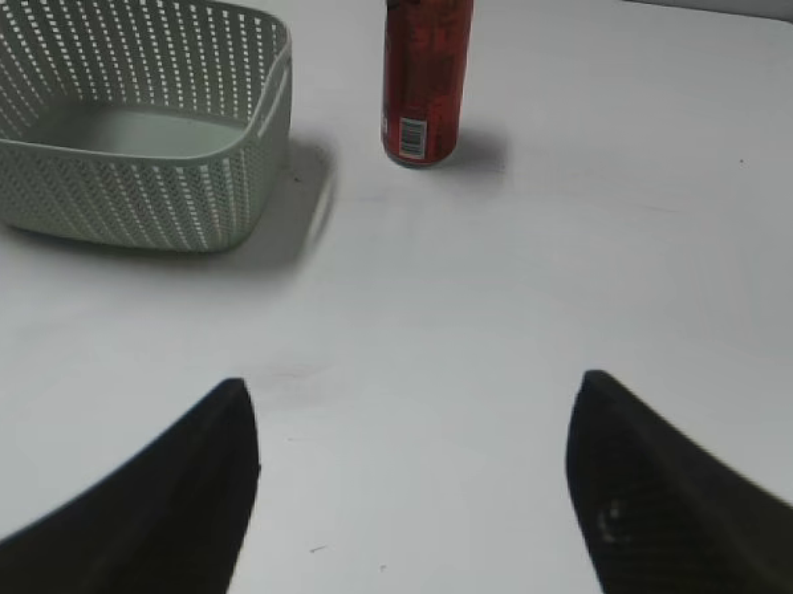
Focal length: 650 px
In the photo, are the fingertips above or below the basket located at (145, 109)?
below
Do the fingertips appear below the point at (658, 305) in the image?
yes
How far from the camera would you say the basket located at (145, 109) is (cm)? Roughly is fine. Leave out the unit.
48
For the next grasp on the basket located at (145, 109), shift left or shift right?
left
